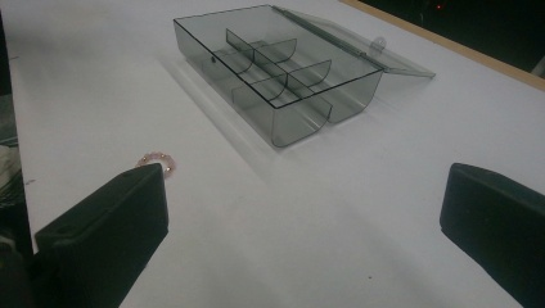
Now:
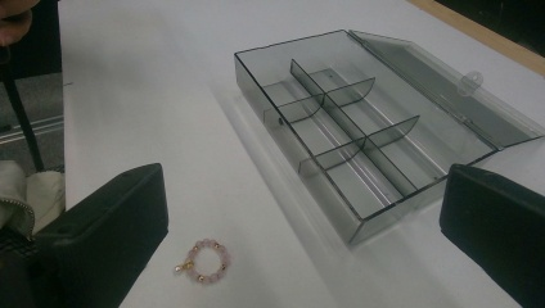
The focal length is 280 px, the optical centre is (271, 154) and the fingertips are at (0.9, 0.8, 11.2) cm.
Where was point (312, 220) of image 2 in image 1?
[247, 136]
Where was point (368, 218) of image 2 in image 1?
[280, 107]
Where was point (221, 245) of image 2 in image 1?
[167, 155]
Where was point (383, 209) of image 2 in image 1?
[293, 102]
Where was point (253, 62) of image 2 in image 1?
[192, 26]
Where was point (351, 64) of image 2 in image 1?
[278, 33]
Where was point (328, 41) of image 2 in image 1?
[256, 14]
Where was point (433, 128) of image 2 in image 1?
[342, 69]
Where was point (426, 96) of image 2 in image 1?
[332, 43]
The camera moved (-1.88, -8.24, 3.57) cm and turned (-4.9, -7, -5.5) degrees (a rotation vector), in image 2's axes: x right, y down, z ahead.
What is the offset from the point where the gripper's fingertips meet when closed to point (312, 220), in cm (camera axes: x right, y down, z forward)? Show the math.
Match in image 1: (247, 136)
Lens distortion: small
Without the rotation = (247, 136) rotated by (4.9, 7, 5.5) degrees = (284, 111)
Parallax in y = 111 − 220 = -109 px
Pixels from centre = 111 − 154 = -43 px
Depth = (focal length × move down − pixels from centre × move ahead) / parallax = (280 × (-8.24) − (-43) × 3.57) / (-109) = (-2307.2 − (-153.51)) / (-109) = -2153.69 / (-109) = 19.8 cm
Right of the camera = (x − centre x) × depth / focal length = (312 − 271) × 19.8 / 280 = 2.9 cm
Down from the camera = (y − centre y) × depth / focal length = (220 − 154) × 19.8 / 280 = 4.7 cm
Offset = (right, down, depth) − fingertips = (2.9, 4.7, 19.8) − (0.9, 0.8, 11.2) = (2.0, 3.9, 8.6) cm
Between the fingers? no
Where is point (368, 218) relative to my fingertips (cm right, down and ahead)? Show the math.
Match in image 1: (280, 107)
Lens distortion: small
Without the rotation = (280, 107) rotated by (4.9, 7, 5.5) degrees = (321, 84)
Parallax in y = 84 − 218 = -134 px
Pixels from centre = 84 − 154 = -70 px
Depth = (focal length × move down − pixels from centre × move ahead) / parallax = (280 × (-8.24) − (-70) × 3.57) / (-134) = (-2307.2 − (-249.9)) / (-134) = -2057.3 / (-134) = 15.4 cm
Right of the camera = (x − centre x) × depth / focal length = (368 − 271) × 15.4 / 280 = 5.3 cm
Down from the camera = (y − centre y) × depth / focal length = (218 − 154) × 15.4 / 280 = 3.5 cm
Offset = (right, down, depth) − fingertips = (5.3, 3.5, 15.4) − (0.9, 0.8, 11.2) = (4.4, 2.7, 4.2) cm
Between the fingers? no
